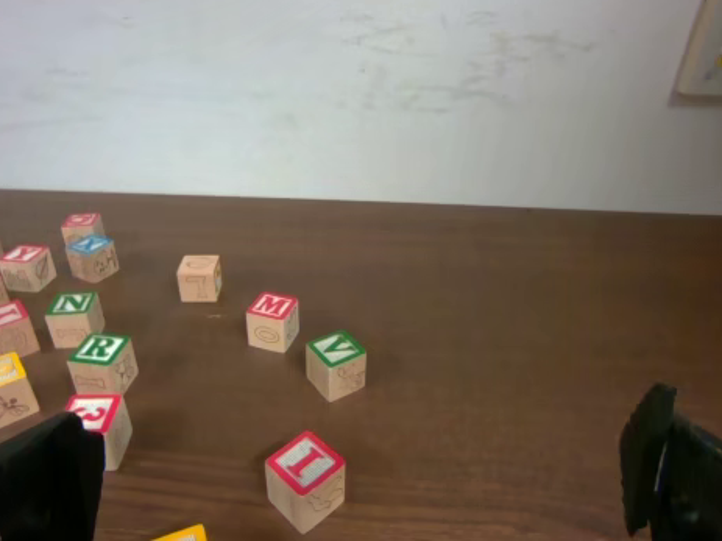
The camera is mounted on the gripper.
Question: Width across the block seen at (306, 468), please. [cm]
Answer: 4.3 cm

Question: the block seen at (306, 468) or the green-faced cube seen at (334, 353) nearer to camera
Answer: the block

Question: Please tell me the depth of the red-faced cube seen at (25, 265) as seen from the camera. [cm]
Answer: 42.8 cm

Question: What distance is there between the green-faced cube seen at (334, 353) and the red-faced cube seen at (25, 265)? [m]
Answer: 0.285 m

